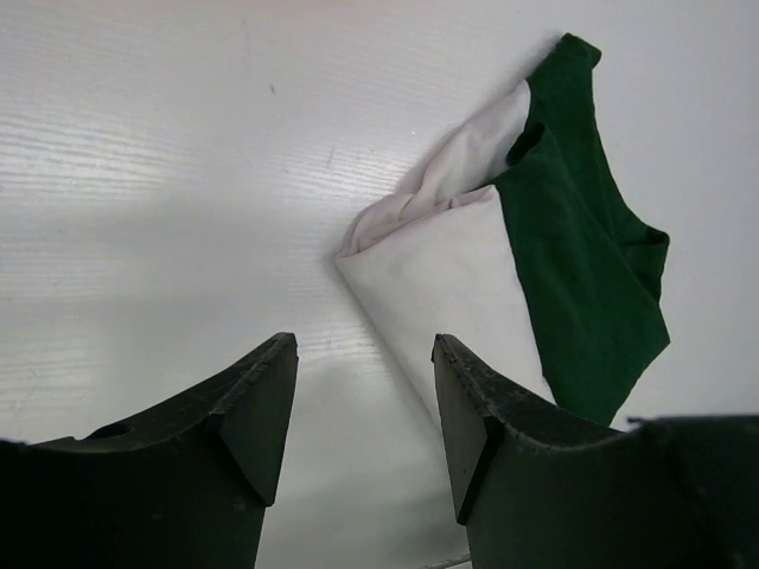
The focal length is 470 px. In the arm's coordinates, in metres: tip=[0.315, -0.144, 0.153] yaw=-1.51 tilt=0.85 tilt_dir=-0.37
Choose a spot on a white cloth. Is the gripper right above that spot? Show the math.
White cloth: at (425, 260)
Going straight down, the gripper lands at: (270, 290)
Error right in the picture ≈ 0.083 m
Error up in the picture ≈ 0.017 m
Picture right, in the arm's axes = (cos(yaw), sin(yaw)) = (cos(-1.51), sin(-1.51)) = (0.061, -0.998)
Picture up, in the arm's axes = (-sin(yaw), cos(yaw)) = (0.998, 0.061)
Move = error right × picture right + error up × picture up = 0.083 × (0.061, -0.998) + 0.017 × (0.998, 0.061) = (0.022, -0.082) m
New position = tip + move = (0.315, -0.144) + (0.022, -0.082) = (0.337, -0.226) m
Distance to move = √(0.022² + (-0.082)²) = 0.085 m
Lined up (within 0.02 m)? 0.085 ≥ 0.02, so no
